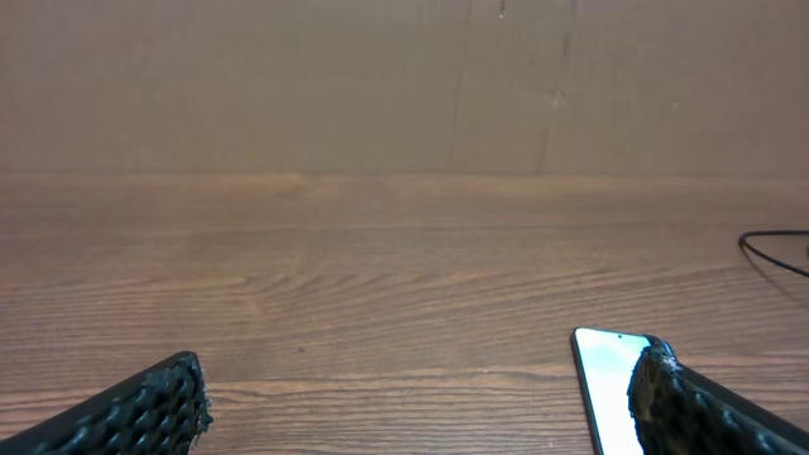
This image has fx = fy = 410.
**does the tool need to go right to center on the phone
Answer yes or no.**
Yes.

